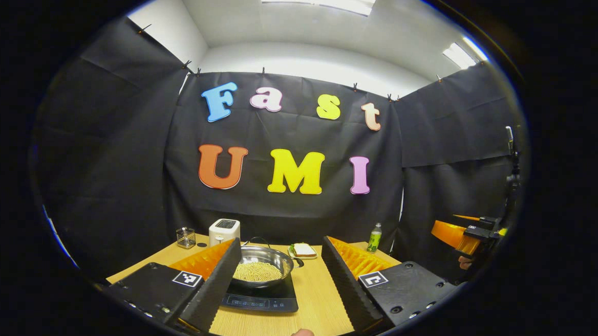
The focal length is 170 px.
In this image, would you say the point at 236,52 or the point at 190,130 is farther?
the point at 236,52

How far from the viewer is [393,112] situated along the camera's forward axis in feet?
3.99

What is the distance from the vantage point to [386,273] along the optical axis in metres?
0.07

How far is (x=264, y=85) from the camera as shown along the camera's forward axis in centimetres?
103.0

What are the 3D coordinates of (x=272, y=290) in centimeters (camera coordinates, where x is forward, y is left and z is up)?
(34.3, 6.7, -40.6)

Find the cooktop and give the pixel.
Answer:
(262, 297)

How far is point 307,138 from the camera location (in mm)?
1047

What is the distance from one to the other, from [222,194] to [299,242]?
1.909ft

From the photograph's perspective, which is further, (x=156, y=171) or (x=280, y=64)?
(x=280, y=64)

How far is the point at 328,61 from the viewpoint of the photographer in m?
1.25

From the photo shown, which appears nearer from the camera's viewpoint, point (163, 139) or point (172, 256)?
point (172, 256)

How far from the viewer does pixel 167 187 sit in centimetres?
75.8

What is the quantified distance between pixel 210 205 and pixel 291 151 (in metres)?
0.63

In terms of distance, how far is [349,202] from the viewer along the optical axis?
102.5 centimetres

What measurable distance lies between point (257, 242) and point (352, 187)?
72.0cm

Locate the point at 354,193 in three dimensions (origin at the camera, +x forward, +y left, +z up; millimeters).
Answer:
(1037, -369, -192)

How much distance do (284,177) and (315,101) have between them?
666 mm

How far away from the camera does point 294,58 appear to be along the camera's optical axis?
121.0 centimetres
